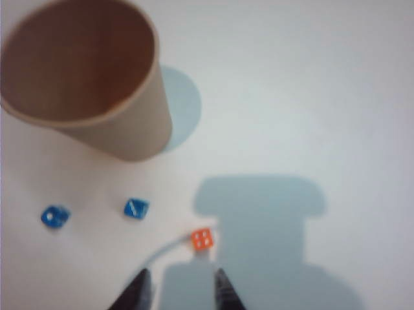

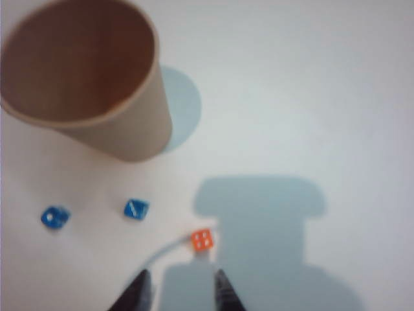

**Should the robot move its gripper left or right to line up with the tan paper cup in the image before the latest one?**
Left

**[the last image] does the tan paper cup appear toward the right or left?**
Left

